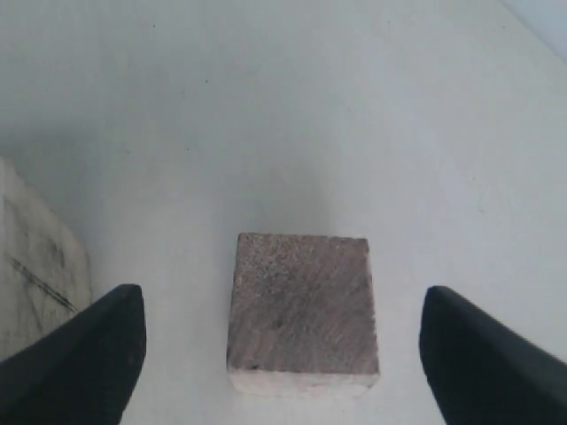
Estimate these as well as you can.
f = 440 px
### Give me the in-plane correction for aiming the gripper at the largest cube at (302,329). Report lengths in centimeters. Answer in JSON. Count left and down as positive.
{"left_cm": -0.7, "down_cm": 1.8}

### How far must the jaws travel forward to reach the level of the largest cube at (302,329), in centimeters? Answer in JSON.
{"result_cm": 1.6}

